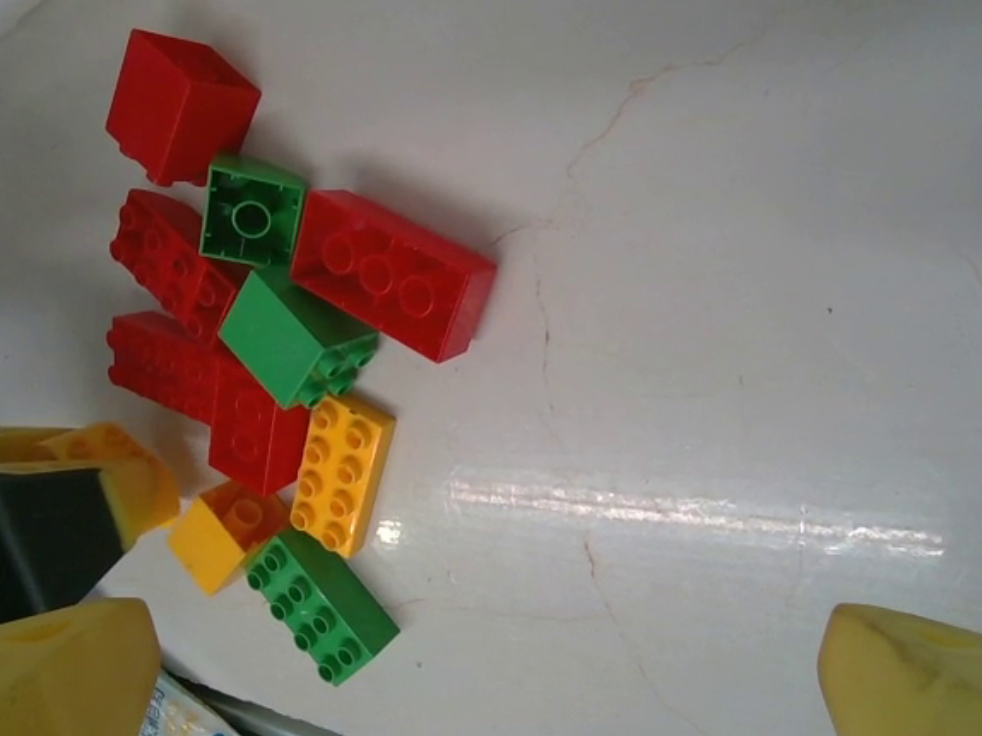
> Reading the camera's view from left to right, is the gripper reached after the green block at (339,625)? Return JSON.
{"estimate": "yes"}
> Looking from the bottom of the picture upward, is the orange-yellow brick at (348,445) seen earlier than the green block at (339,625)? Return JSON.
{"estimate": "no"}
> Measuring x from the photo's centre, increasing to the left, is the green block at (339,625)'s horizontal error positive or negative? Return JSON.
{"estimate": "positive"}
